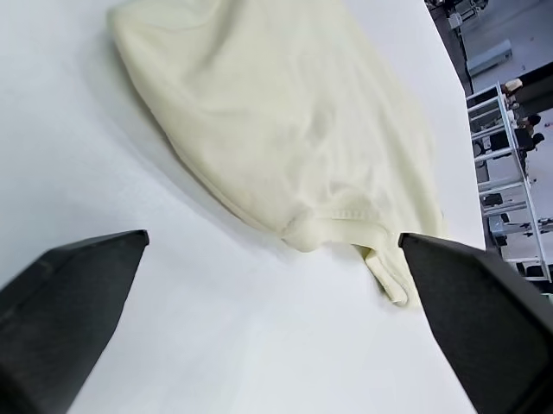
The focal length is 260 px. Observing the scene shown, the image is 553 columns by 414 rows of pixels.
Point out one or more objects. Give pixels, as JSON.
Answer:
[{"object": "collar", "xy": [340, 225]}]

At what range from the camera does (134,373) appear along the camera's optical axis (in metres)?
0.107

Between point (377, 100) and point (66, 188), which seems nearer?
point (66, 188)

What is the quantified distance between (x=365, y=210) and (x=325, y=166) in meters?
0.056

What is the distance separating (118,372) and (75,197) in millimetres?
71

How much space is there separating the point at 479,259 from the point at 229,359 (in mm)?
117

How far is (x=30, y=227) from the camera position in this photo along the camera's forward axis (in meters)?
0.093

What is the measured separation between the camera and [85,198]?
10.4 cm

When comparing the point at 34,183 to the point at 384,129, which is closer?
the point at 34,183

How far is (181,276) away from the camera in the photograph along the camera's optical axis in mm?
124

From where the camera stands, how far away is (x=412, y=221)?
1.012 ft

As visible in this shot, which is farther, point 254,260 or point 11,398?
point 254,260

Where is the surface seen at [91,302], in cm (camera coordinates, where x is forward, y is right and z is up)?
(7.0, -4.9, -2.1)

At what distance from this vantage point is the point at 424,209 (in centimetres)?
33.0

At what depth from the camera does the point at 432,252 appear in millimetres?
82

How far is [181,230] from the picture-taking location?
0.417 feet

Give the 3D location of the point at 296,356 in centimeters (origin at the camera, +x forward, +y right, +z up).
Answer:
(16.1, 1.3, -8.3)

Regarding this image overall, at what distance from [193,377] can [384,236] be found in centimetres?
19.3
